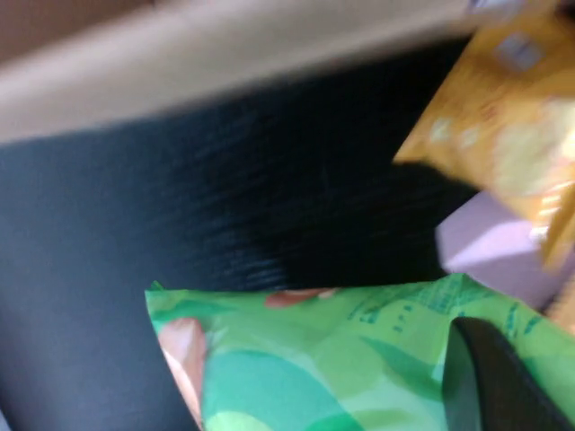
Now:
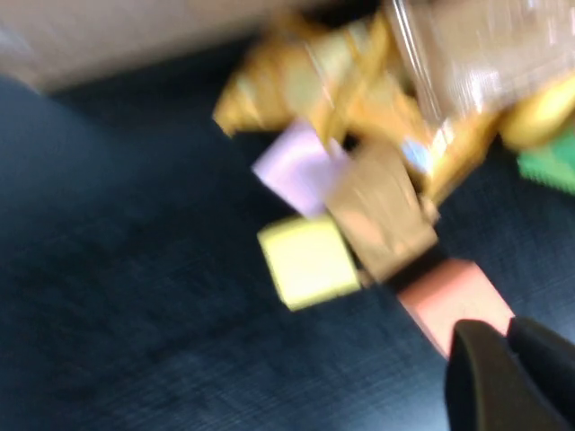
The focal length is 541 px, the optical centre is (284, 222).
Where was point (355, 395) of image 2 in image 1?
out of view
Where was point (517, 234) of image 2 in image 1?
out of view
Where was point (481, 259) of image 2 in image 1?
out of view
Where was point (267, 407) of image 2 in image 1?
out of view
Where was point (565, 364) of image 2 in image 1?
on the gripper
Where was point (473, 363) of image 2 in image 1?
on the gripper
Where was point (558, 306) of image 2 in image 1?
out of view
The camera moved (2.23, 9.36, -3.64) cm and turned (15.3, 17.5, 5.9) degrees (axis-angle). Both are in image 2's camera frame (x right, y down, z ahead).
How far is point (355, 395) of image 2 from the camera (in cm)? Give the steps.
Same point in image 1: out of view, so can't triangulate
Depth by eye: about 27.6 cm
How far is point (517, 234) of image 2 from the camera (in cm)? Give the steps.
Same point in image 1: out of view, so can't triangulate
Depth by eye: about 27.7 cm
